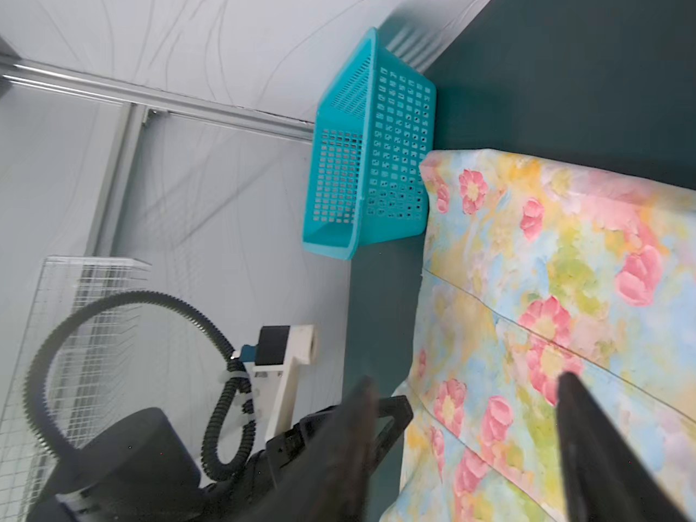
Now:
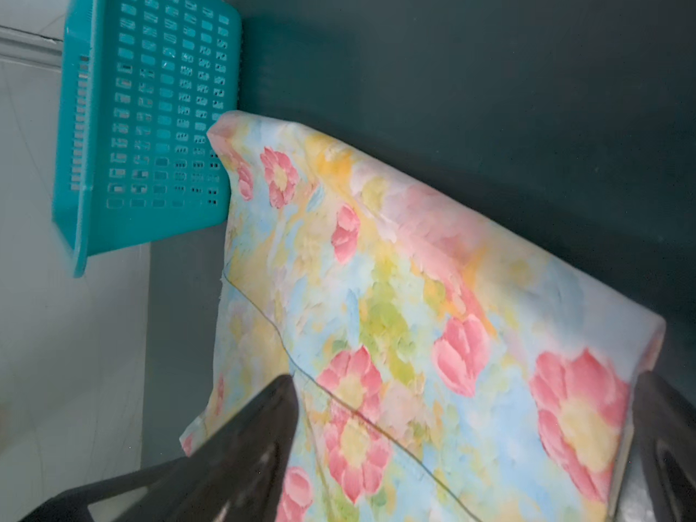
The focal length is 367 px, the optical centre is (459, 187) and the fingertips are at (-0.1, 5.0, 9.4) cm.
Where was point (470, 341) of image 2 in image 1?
[646, 266]
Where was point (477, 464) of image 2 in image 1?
[658, 357]
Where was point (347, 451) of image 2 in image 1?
[546, 368]
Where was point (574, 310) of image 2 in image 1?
out of view
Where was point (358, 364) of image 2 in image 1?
[549, 308]
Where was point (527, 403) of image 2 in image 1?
out of view
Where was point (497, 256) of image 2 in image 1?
[666, 196]
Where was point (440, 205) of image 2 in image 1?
[616, 177]
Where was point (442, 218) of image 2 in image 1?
[620, 183]
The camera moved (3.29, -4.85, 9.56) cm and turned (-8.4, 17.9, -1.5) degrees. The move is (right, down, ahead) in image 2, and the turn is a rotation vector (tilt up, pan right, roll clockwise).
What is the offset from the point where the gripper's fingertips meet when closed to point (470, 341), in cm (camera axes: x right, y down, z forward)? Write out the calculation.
Match in image 1: (646, 266)
Lens distortion: small
Corrected for the turn = (646, 266) rotated by (8.4, -17.9, 1.5) degrees = (514, 209)
Parallax in y = 209 - 341 = -132 px
Pixels from centre = 209 - 187 = 22 px
Depth = (focal length × move down - pixels from centre × move ahead) / parallax = (367 × (-4.85) - 22 × 9.56) / (-132) = (-1779.95 - 210.32) / (-132) = -1990.27 / (-132) = 15.1 cm
Right of the camera ≈ 0.4 cm
Down from the camera ≈ 6.0 cm
Offset = (right, down, depth) - fingertips = (0.4, 6.0, 15.1) - (-0.1, 5.0, 9.4) = (0.5, 1.0, 5.7) cm
If I closed now, would that point be between the fingertips? no
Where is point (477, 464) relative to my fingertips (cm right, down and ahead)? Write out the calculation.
Match in image 1: (658, 357)
Lens distortion: small
Corrected for the turn = (658, 357) rotated by (8.4, -17.9, 1.5) degrees = (518, 285)
Parallax in y = 285 - 464 = -179 px
Pixels from centre = 285 - 187 = 98 px
Depth = (focal length × move down - pixels from centre × move ahead) / parallax = (367 × (-4.85) - 98 × 9.56) / (-179) = (-1779.95 - 936.88) / (-179) = -2716.83 / (-179) = 15.2 cm
Right of the camera ≈ 0.7 cm
Down from the camera ≈ 10.8 cm
Offset = (right, down, depth) - fingertips = (0.7, 10.8, 15.2) - (-0.1, 5.0, 9.4) = (0.8, 5.8, 5.8) cm
If I closed now, would that point be between the fingertips? no
